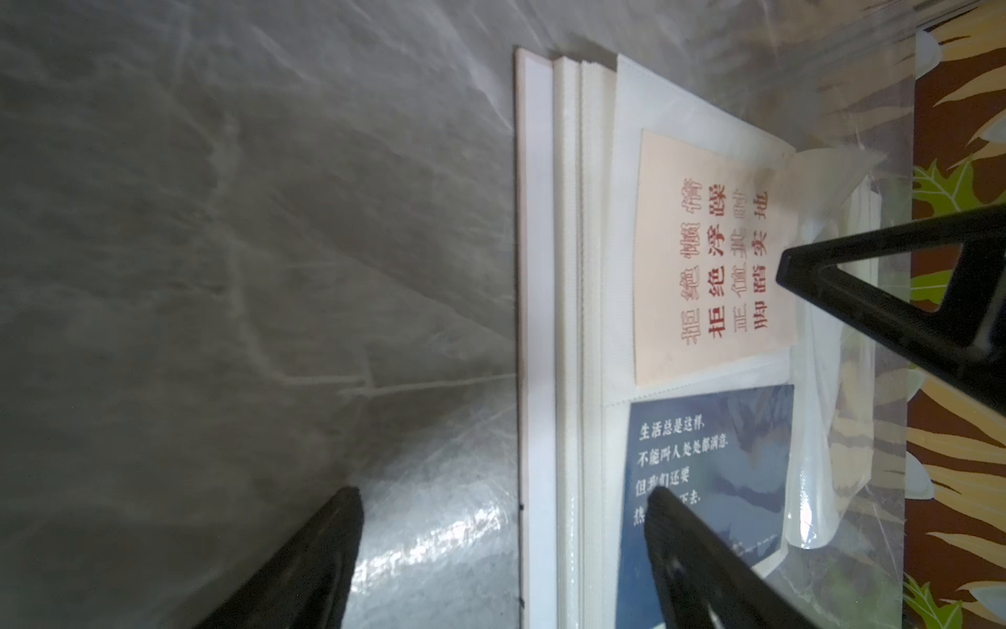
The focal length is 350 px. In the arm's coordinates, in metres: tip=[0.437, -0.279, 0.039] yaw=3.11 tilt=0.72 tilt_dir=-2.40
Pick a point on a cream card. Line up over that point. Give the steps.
Cream card: pixel (714, 308)
Going straight down, the gripper lands at: (463, 477)
Error right in the picture ≈ 0.121 m
Error up in the picture ≈ 0.052 m
Picture right, in the arm's axes = (cos(yaw), sin(yaw)) = (cos(3.11), sin(3.11)) = (-1.000, 0.032)
Picture up, in the arm's axes = (-sin(yaw), cos(yaw)) = (-0.032, -1.000)
Move = error right × picture right + error up × picture up = 0.121 × (-1.000, 0.032) + 0.052 × (-0.032, -1.000) = (-0.123, -0.048) m
Target = tip + move = (0.437, -0.279) + (-0.123, -0.048) = (0.314, -0.327) m
Length of the move = √((-0.123)² + (-0.048)²) = 0.132 m
Lined up already (within 0.02 m)? 0.132 ≥ 0.02, so no
